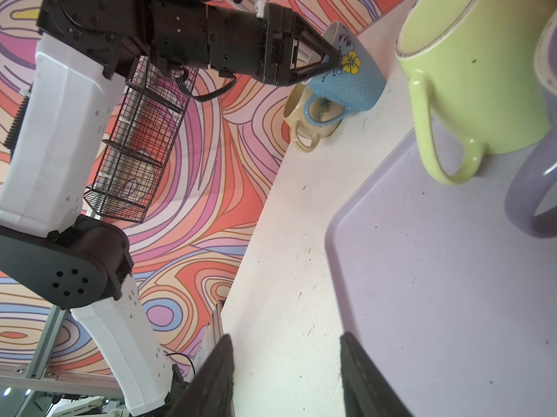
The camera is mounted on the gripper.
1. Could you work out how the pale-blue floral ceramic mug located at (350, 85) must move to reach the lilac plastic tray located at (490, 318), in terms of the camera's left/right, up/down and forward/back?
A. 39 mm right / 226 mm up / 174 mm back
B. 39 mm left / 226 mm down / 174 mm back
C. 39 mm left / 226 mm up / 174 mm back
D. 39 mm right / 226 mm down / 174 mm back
D
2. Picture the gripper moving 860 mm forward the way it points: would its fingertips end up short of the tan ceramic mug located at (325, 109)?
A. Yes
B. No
B
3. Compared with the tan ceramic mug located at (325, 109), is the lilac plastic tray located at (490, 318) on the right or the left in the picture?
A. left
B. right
B
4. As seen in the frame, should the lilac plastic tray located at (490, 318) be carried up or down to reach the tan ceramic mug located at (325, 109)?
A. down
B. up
B
